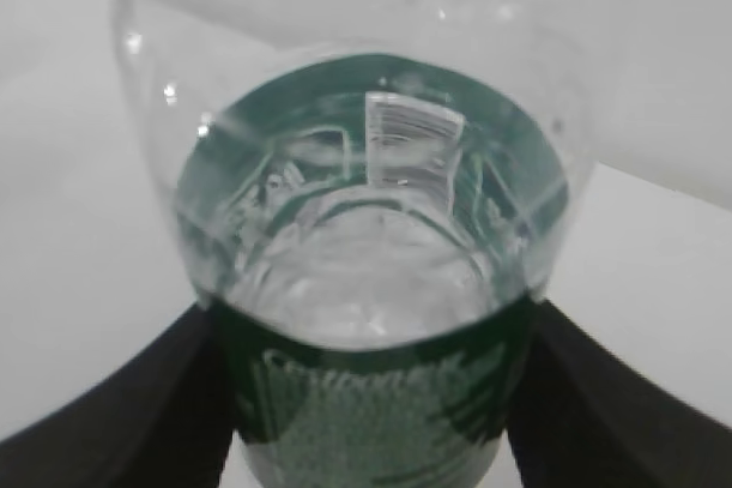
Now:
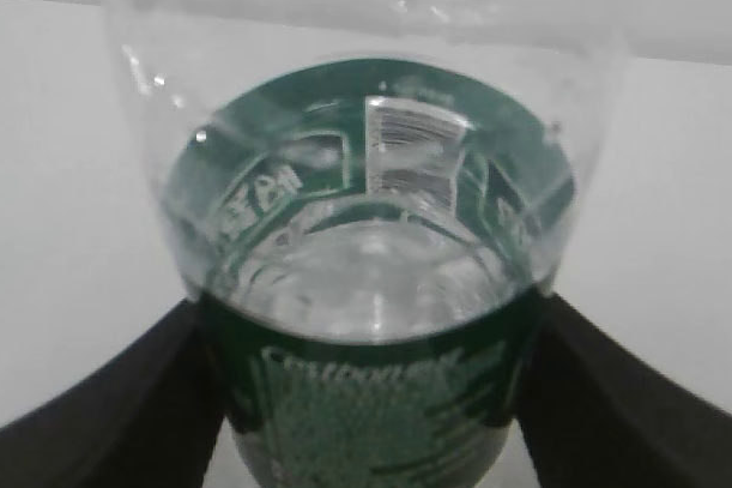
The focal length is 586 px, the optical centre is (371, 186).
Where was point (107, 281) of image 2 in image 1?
hidden
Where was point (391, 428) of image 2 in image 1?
moved
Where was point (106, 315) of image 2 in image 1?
hidden
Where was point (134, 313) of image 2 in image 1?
hidden
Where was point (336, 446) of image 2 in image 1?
moved
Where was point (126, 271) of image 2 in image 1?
hidden
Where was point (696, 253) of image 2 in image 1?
out of view
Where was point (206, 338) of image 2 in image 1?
on the gripper
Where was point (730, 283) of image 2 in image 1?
out of view
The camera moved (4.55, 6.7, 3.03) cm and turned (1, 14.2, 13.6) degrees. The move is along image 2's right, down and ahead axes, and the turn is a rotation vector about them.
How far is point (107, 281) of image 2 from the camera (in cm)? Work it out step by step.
Match in image 1: hidden, so can't triangulate
Depth ~ 17.2 cm
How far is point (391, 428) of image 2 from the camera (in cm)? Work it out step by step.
Match in image 1: it moved, so can't triangulate
Depth ~ 7.9 cm
